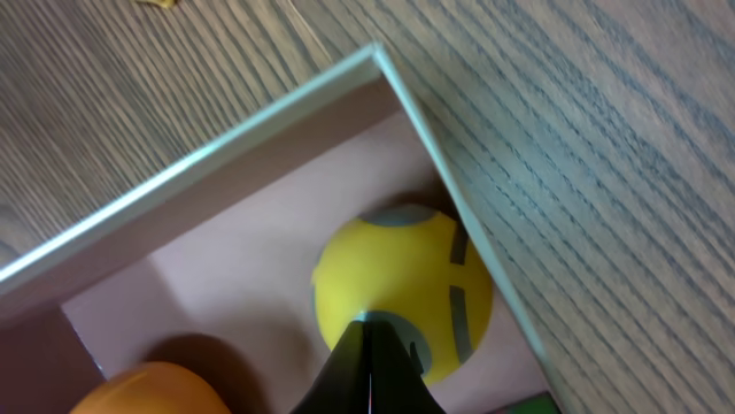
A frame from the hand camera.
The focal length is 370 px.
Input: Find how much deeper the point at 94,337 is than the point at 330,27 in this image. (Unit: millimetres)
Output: 35 mm, approximately.
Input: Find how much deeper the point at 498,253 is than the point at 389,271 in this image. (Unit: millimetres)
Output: 43 mm, approximately.
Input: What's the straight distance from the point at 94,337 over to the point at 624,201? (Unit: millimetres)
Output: My estimate is 242 mm.
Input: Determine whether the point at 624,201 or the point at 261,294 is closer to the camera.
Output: That would be the point at 624,201.
